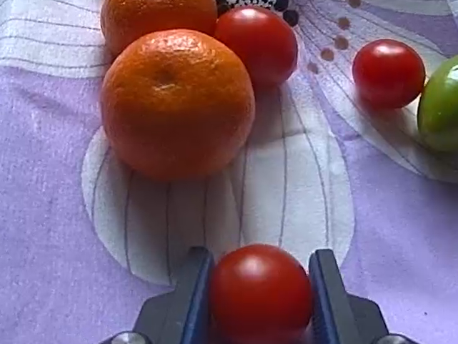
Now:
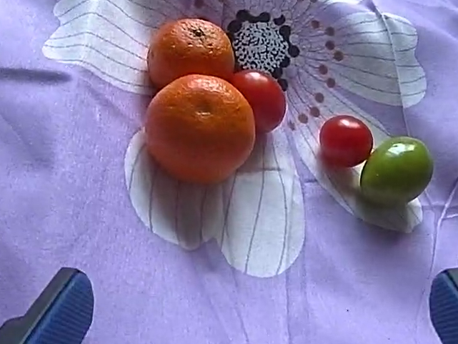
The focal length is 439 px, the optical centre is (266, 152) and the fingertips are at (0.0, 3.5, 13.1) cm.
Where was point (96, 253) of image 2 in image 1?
[52, 326]
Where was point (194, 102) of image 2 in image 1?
[148, 74]
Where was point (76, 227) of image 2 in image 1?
[19, 297]
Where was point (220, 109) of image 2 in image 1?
[189, 75]
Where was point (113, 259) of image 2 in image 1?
[79, 328]
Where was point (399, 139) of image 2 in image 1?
out of view
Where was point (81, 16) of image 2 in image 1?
[5, 1]
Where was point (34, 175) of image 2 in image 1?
out of view
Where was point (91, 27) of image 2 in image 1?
[16, 11]
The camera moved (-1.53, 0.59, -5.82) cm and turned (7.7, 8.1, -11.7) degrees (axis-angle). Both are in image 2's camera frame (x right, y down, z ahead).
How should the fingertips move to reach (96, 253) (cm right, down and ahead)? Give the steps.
Same point in image 1: (52, 326)
Lens distortion: too large to triangulate
Estimated depth: about 13.4 cm
Right of the camera: about -5.6 cm
Down from the camera: about 3.3 cm
Offset = (right, down, depth) - fingertips = (-5.6, 3.3, 13.4) - (0.0, 3.5, 13.1) = (-5.6, -0.2, 0.3) cm
Between the fingers? no
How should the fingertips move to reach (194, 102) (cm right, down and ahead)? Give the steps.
Same point in image 1: (148, 74)
Lens distortion: small
With the camera's turn undone = (148, 74) rotated by (-7.7, -8.1, 11.7) degrees = (95, 102)
Disparity in x = 95 - 194 = -99 px
Pixels from centre = 95 - 266 = -171 px
Depth = (focal length * move right - pixels from centre * move ahead) / disparity = (439 * (-1.53) - (-171) * (-5.82)) / (-99) = (-671.67 - 995.22) / (-99) = -1666.89 / (-99) = 16.8 cm
Right of the camera = (x - centre x) * depth / focal length = (194 - 266) * 16.8 / 439 = -2.8 cm
Down from the camera = (y - centre y) * depth / focal length = (102 - 152) * 16.8 / 439 = -1.9 cm
Offset = (right, down, depth) - fingertips = (-2.8, -1.9, 16.8) - (0.0, 3.5, 13.1) = (-2.8, -5.4, 3.7) cm
Between the fingers? no
